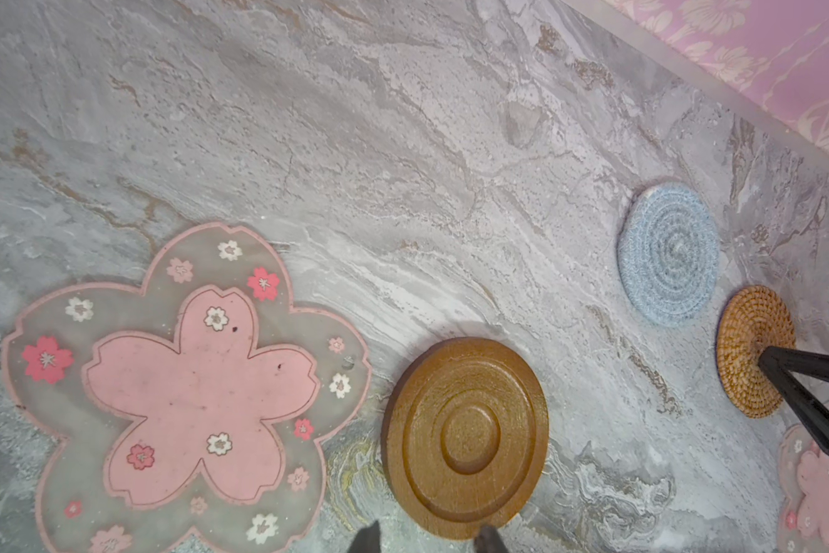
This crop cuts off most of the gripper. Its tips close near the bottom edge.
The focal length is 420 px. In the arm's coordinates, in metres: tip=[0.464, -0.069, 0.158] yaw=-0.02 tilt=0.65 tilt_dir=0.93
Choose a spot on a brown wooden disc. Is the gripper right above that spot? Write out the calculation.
Brown wooden disc: at (466, 437)
Going straight down, the gripper lands at: (316, 422)
Gap right in the image ~ 0.087 m
Gap up in the image ~ -0.015 m
Image right, in the arm's axes = (cos(yaw), sin(yaw)) = (cos(-0.02), sin(-0.02)) = (1.000, -0.020)
Image up, in the arm's axes = (-sin(yaw), cos(yaw)) = (0.020, 1.000)
Move = gap right * image right + gap up * image up = 0.087 * (1.000, -0.020) + (-0.015) * (0.020, 1.000) = (0.087, -0.017) m
Target = tip + move = (0.464, -0.069) + (0.087, -0.017) = (0.551, -0.086) m
Length of the move = sqrt(0.087**2 + (-0.017)**2) = 0.089 m
Lined up (within 0.02 m)? 0.089 >= 0.02, so no
